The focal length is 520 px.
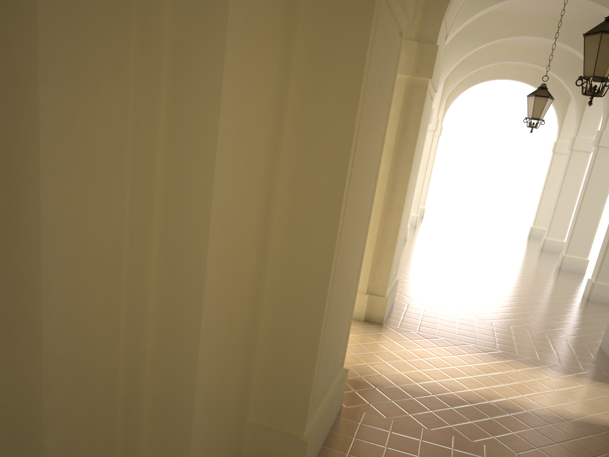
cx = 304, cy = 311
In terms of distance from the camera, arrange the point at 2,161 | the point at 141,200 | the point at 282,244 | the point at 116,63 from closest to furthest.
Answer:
the point at 2,161 → the point at 116,63 → the point at 141,200 → the point at 282,244

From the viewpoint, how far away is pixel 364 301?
26.5ft

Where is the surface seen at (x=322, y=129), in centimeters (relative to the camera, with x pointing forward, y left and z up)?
(332, -12, 116)

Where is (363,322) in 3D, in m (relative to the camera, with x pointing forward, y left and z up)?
(8.14, -0.92, -0.17)

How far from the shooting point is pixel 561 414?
19.7 ft

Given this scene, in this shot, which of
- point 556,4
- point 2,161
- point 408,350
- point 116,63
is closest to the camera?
point 2,161

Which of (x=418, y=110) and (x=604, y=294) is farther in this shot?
(x=604, y=294)

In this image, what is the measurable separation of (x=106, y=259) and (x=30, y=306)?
0.43 metres

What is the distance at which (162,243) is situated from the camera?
2.74 meters

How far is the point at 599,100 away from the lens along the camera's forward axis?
56.6ft

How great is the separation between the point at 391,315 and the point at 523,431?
356 cm

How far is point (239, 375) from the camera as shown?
3591 millimetres

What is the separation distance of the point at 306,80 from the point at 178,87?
107cm

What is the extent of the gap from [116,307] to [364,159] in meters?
2.15

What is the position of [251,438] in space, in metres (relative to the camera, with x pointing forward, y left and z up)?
(4.04, 0.41, -0.99)

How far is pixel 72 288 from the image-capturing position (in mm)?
2251

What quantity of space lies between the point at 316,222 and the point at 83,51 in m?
1.80

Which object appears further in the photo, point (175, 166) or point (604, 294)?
point (604, 294)

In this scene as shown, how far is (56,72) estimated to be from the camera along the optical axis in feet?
6.25

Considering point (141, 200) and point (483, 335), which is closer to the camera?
point (141, 200)

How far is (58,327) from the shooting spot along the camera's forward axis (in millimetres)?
2223

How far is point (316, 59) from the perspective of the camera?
3225mm

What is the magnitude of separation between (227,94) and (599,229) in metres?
35.0
